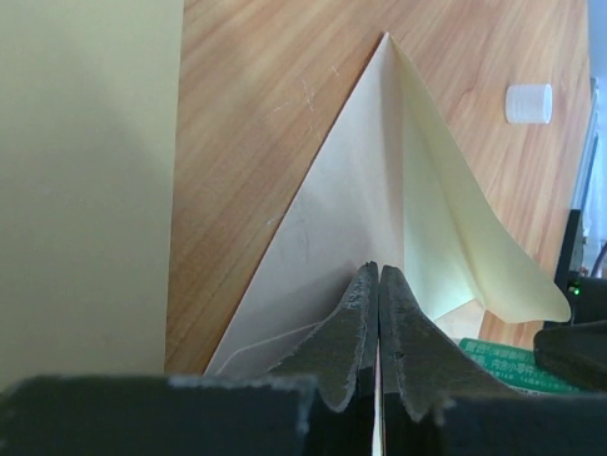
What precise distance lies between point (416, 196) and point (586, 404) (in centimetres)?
15.1

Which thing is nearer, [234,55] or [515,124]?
[234,55]

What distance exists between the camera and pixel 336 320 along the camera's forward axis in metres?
0.103

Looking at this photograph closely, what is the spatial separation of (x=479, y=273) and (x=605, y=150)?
597 millimetres

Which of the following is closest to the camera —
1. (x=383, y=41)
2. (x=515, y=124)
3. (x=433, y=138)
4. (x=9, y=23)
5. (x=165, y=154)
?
(x=9, y=23)

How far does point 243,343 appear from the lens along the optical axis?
113 millimetres

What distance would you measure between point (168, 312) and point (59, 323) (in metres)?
0.021

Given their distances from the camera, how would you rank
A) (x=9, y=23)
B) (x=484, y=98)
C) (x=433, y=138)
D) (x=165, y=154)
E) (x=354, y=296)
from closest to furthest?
(x=9, y=23)
(x=165, y=154)
(x=354, y=296)
(x=433, y=138)
(x=484, y=98)

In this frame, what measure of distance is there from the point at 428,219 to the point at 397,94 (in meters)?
0.049

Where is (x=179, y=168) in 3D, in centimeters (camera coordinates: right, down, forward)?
(-2.1, -1.0, 9.6)

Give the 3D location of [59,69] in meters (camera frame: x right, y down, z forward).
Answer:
(-0.032, -0.021, 0.076)

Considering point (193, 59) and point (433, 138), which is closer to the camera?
point (193, 59)

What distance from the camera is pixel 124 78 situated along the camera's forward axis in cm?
8.4

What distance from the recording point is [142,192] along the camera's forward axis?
0.088 metres

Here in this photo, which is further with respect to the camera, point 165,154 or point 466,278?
point 466,278

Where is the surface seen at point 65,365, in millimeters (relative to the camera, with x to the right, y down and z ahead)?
(-32, 19, 81)

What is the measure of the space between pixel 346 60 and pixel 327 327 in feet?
0.235

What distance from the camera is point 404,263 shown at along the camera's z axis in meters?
0.177

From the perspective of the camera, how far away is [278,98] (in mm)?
116

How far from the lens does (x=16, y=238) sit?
7.4cm

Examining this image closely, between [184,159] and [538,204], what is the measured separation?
32.1 cm

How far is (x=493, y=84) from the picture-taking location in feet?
0.811

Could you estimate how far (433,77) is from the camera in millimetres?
185
